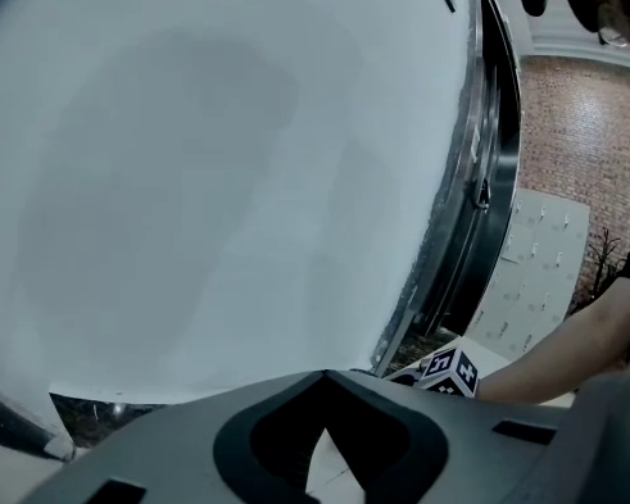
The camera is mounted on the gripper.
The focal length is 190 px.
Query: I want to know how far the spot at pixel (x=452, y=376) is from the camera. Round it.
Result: Estimated at 8 in.
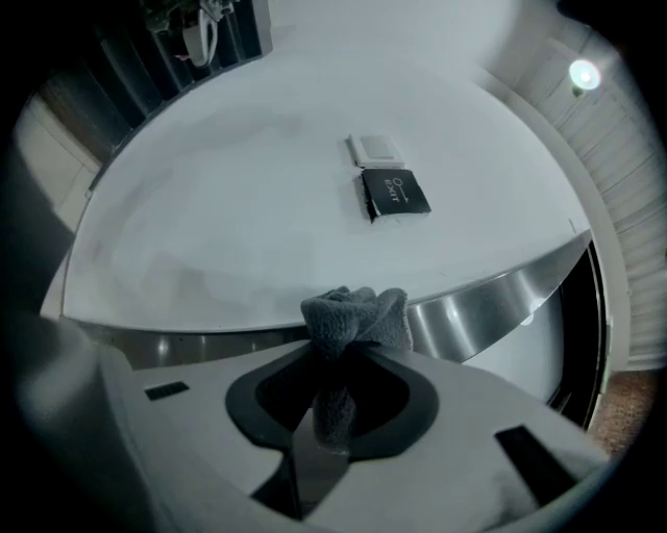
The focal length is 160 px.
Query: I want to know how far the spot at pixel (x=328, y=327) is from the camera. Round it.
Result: Estimated at 4 in.
